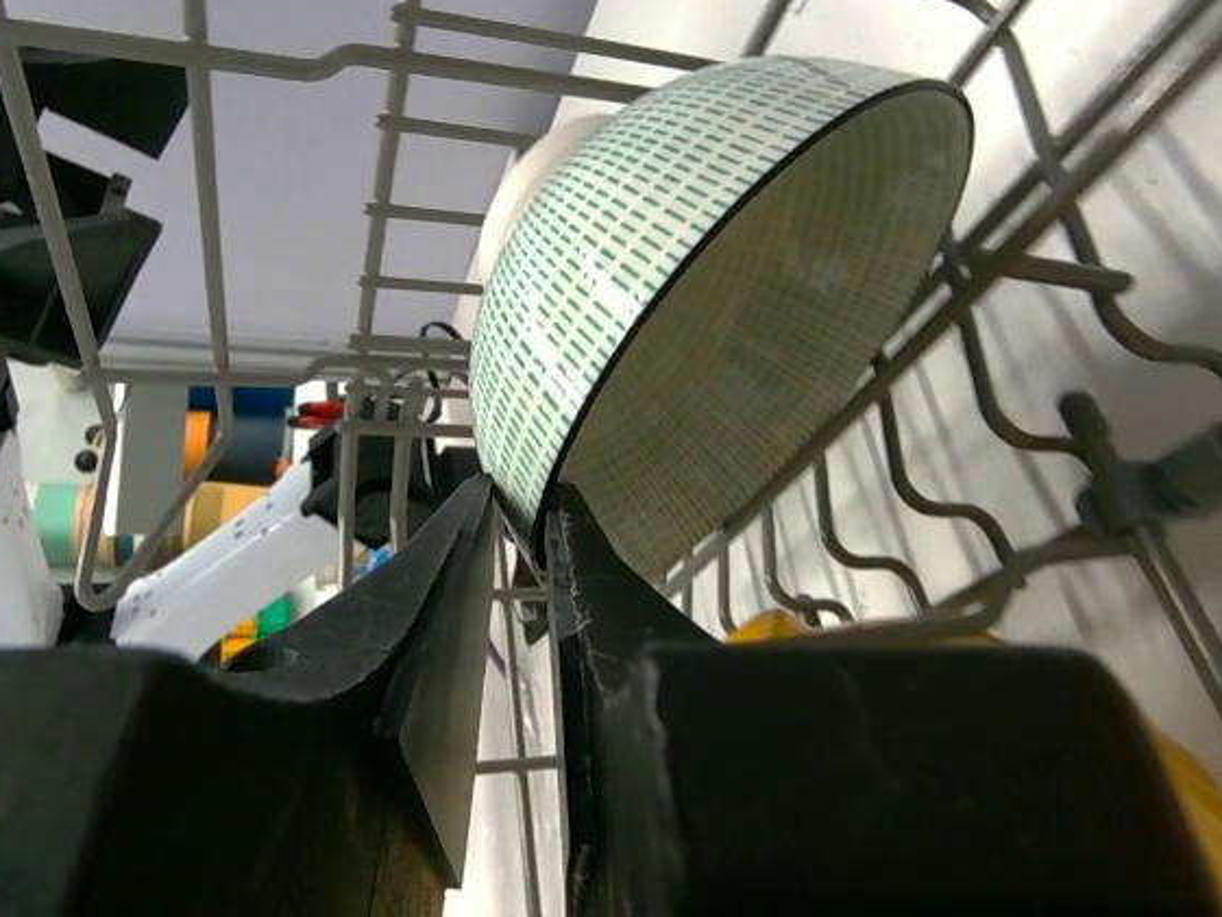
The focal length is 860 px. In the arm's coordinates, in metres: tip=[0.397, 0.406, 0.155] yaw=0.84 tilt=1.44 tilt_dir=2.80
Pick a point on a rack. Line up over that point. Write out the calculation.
Rack: at (1183, 35)
Going straight down, the gripper lands at: (520, 496)
Error right in the picture ~ 0.062 m
Error up in the picture ~ 0.073 m
Picture right, in the arm's axes = (cos(yaw), sin(yaw)) = (cos(0.84), sin(0.84)) = (0.667, 0.745)
Picture up, in the arm's axes = (-sin(yaw), cos(yaw)) = (-0.745, 0.667)
Move = error right * picture right + error up * picture up = 0.062 * (0.667, 0.745) + 0.073 * (-0.745, 0.667) = (-0.013, 0.095) m
New position = tip + move = (0.397, 0.406) + (-0.013, 0.095) = (0.384, 0.501) m
Distance to move = sqrt((-0.013)**2 + 0.095**2) = 0.096 m
Already lined up (within 0.02 m)? 0.096 >= 0.02, so no
